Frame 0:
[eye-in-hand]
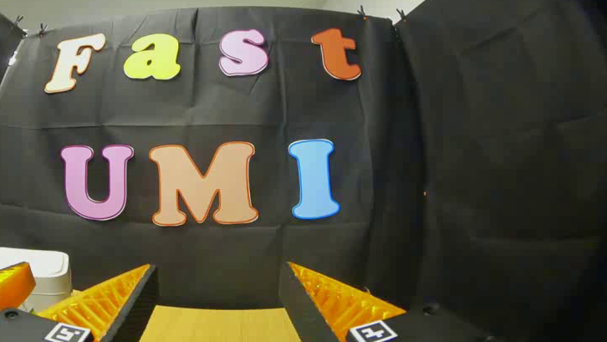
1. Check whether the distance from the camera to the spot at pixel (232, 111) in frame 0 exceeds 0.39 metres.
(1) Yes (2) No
1
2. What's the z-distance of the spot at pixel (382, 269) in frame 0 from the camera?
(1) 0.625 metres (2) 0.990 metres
2
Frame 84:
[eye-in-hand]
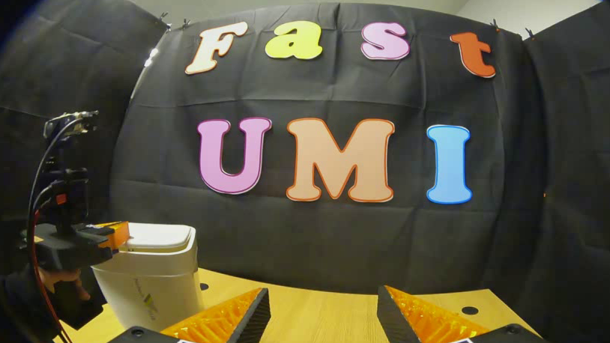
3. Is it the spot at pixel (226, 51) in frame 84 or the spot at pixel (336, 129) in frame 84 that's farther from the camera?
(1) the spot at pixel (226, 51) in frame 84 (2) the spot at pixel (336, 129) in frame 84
1
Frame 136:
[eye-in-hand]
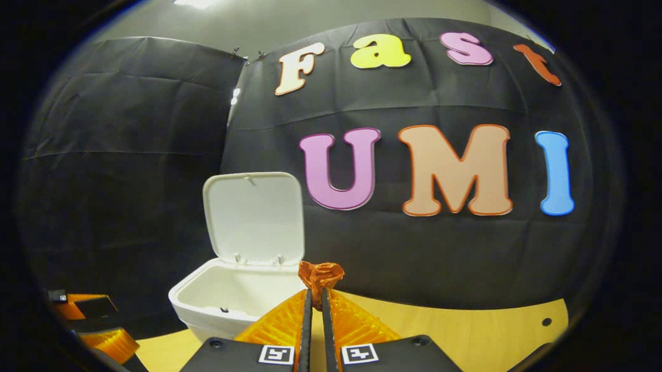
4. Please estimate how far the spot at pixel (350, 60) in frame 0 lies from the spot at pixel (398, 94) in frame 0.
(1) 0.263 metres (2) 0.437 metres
1
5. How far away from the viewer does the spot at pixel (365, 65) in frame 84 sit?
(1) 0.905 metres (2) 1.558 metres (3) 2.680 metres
1
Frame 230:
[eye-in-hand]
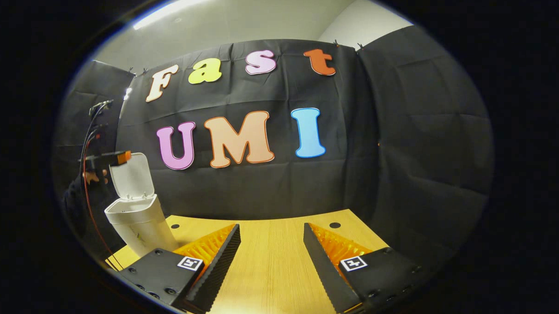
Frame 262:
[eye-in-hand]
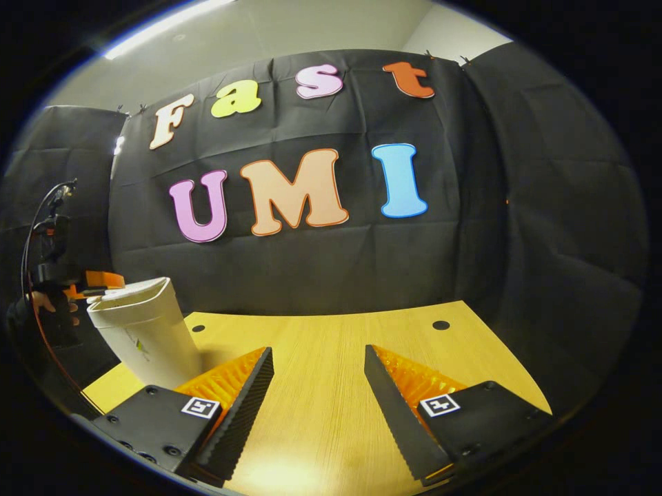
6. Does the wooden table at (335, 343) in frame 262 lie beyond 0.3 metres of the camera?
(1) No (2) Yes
2
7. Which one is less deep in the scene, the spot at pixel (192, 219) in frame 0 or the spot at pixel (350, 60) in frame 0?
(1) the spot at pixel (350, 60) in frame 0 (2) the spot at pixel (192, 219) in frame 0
2
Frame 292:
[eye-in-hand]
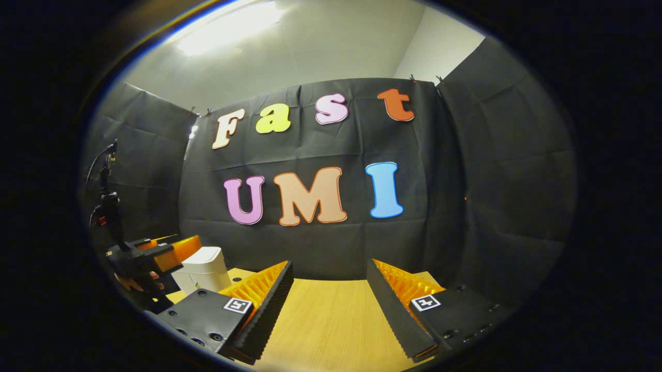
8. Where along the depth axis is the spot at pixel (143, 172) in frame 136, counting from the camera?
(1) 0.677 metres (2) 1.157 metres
1
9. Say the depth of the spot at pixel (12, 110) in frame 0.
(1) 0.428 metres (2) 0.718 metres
2
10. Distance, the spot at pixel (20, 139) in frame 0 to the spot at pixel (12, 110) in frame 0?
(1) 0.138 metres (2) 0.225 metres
2
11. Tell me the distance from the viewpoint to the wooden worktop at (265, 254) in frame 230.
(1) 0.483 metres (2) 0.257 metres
1
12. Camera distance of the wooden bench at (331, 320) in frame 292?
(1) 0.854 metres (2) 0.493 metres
2
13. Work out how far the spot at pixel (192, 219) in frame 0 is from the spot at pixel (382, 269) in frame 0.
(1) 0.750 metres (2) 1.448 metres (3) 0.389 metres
1
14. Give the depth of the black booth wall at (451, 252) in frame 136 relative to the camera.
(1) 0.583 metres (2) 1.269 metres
1
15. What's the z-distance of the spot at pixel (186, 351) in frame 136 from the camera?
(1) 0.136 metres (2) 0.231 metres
2
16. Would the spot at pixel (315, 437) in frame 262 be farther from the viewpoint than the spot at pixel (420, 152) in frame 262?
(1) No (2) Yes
1
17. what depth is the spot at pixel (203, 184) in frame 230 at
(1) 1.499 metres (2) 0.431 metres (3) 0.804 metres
3
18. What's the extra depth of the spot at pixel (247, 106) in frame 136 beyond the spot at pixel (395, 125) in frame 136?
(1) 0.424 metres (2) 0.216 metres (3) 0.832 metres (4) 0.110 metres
1
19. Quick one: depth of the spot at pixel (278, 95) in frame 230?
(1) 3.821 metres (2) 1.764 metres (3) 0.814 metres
3
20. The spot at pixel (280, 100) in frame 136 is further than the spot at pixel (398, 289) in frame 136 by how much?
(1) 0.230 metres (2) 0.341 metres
2
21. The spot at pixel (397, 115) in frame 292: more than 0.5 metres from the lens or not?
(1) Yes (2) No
1
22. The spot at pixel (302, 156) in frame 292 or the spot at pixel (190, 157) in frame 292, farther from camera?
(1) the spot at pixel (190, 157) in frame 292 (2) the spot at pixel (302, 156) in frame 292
1
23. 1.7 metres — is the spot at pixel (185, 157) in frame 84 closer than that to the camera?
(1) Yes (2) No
1
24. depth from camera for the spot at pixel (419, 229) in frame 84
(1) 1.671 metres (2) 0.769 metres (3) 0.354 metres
2
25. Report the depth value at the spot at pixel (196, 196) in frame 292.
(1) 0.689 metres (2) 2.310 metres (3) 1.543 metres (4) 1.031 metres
4
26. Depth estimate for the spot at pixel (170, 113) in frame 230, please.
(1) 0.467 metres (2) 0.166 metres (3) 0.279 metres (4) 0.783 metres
4
